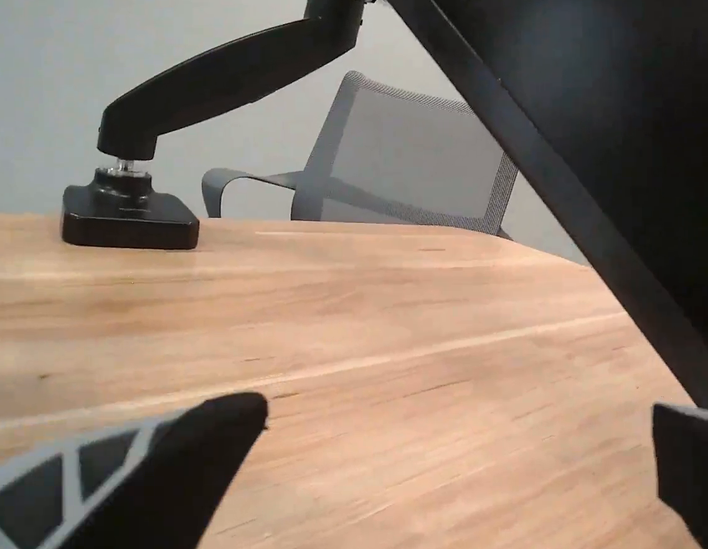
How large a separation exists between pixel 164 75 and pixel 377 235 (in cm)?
28.5

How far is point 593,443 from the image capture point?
29.6cm

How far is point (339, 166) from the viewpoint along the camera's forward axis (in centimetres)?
135.4

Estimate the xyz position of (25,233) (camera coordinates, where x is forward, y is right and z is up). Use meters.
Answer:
(0.454, -0.242, 0.029)

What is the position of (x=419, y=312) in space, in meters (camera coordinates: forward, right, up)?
(0.447, 0.046, -0.028)

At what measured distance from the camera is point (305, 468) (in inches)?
9.49

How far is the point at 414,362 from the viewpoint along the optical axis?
35.7cm

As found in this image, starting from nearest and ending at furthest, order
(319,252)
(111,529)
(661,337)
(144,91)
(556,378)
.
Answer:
(111,529) < (661,337) < (556,378) < (144,91) < (319,252)

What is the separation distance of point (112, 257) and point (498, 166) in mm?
892

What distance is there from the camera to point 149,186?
0.518m

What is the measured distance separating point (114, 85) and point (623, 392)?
1.643 m

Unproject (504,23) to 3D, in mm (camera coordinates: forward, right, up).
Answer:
(200, 50, 87)

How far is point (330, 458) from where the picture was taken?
0.250 meters

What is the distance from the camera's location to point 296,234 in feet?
1.981

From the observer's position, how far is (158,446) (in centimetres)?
8.8

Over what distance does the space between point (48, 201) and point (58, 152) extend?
134mm

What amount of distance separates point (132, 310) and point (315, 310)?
11.4 cm

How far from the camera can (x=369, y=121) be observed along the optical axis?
1321 millimetres

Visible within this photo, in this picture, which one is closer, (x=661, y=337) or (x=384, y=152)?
(x=661, y=337)

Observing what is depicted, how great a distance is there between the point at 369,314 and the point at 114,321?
0.533 ft

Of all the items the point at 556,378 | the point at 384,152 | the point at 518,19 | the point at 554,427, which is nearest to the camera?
the point at 518,19

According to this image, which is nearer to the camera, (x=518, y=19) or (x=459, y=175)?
(x=518, y=19)

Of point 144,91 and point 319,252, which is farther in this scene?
point 319,252
